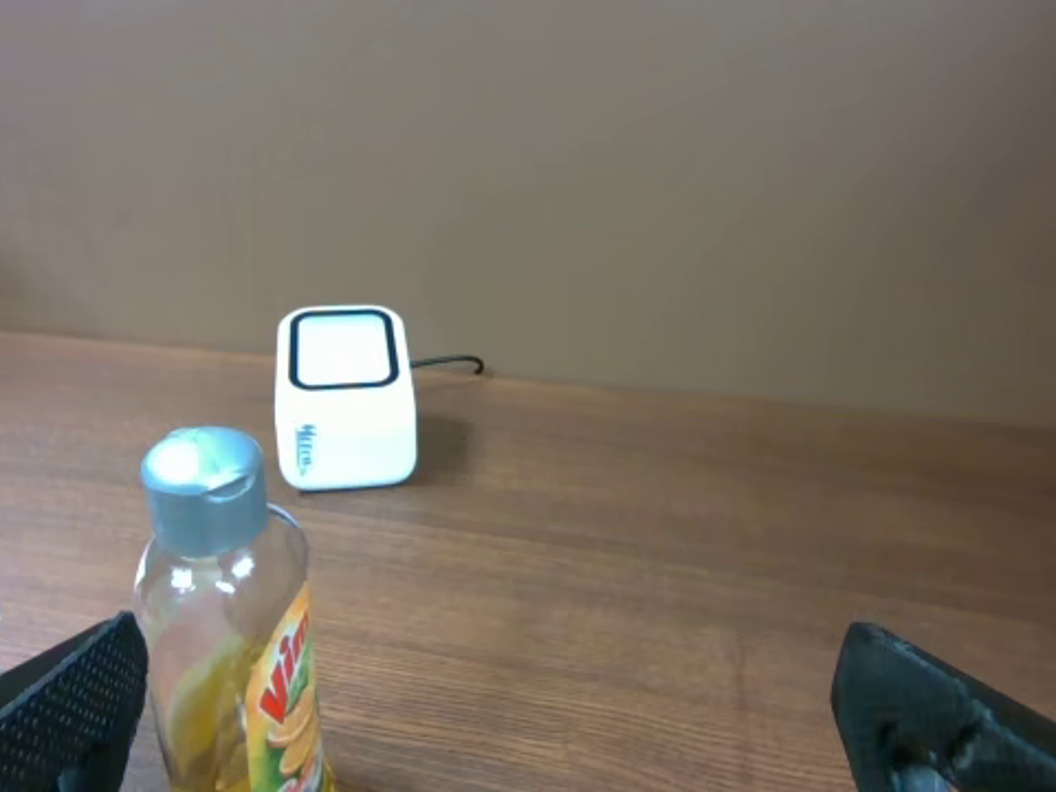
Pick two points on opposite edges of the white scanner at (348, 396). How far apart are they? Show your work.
Real size ≈ 8.7 cm
Endpoints: (276, 400), (412, 393)
Size in the image = sqrt((412 - 276)^2 + (400 - 393)^2) = 136 px
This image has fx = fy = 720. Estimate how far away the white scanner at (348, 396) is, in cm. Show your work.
Depth = focal length * real size / size in the image = 720 * 8.7 / 136 = 46.1 cm
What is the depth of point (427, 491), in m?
0.473
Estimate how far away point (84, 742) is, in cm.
8.2
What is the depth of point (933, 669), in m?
0.076
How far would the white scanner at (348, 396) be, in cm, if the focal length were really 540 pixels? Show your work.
Depth = focal length * real size / size in the image = 540 * 8.7 / 136 = 34.5 cm
